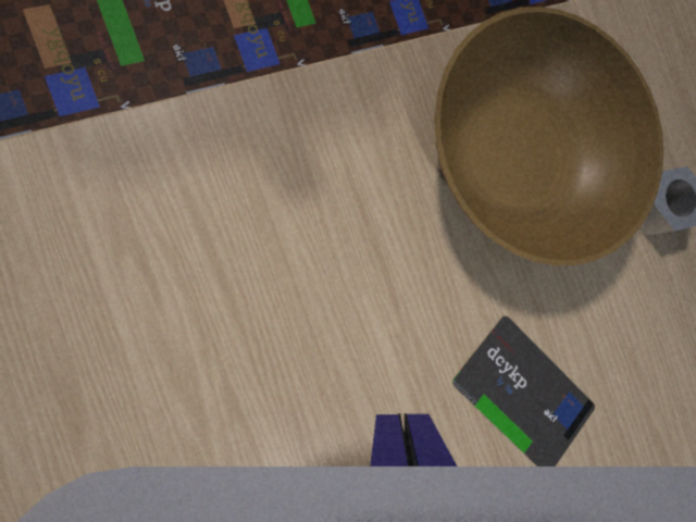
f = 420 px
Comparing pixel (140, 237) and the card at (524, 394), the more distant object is the card at (524, 394).
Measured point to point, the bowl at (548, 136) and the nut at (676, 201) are 102 mm apart.
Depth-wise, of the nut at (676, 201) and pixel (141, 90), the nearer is the nut at (676, 201).
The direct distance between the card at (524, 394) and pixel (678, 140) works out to 212 mm.
